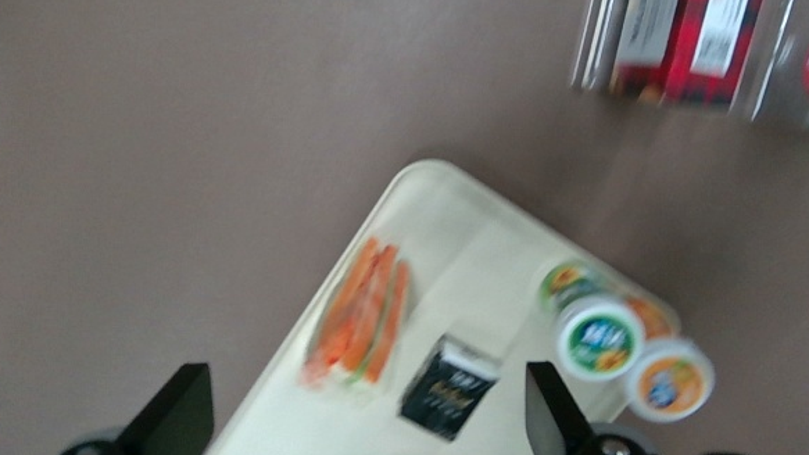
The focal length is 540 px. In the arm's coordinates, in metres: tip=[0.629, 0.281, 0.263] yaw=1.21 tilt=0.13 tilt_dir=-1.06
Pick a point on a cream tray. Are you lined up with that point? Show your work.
Cream tray: pixel (279, 447)
Spot straight below the gripper: (424, 175)
Offset right in the picture ≈ -0.134 m
Offset up in the picture ≈ -0.249 m
Picture right, in the arm's axes = (cos(yaw), sin(yaw)) = (cos(1.21), sin(1.21)) = (0.353, 0.936)
Picture up, in the arm's axes = (-sin(yaw), cos(yaw)) = (-0.936, 0.353)
Move = offset right * picture right + offset up * picture up = -0.134 * (0.353, 0.936) + (-0.249) * (-0.936, 0.353) = (0.186, -0.213) m
Goal = tip + move = (0.629, 0.281) + (0.186, -0.213) = (0.815, 0.068) m
Length of the move = sqrt(0.186^2 + (-0.213)^2) = 0.283 m
Lined up (within 0.02 m)? 0.283 >= 0.02, so no
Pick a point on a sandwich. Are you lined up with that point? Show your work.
Sandwich: pixel (360, 316)
Spot straight below the gripper: (424, 175)
Offset right in the picture ≈ -0.041 m
Offset up in the picture ≈ -0.083 m
Picture right, in the arm's axes = (cos(yaw), sin(yaw)) = (cos(1.21), sin(1.21)) = (0.353, 0.936)
Picture up, in the arm's axes = (-sin(yaw), cos(yaw)) = (-0.936, 0.353)
Move = offset right * picture right + offset up * picture up = -0.041 * (0.353, 0.936) + (-0.083) * (-0.936, 0.353) = (0.063, -0.068) m
Goal = tip + move = (0.629, 0.281) + (0.063, -0.068) = (0.692, 0.213) m
Length of the move = sqrt(0.063^2 + (-0.068)^2) = 0.093 m
Lined up (within 0.02 m)? 0.093 >= 0.02, so no
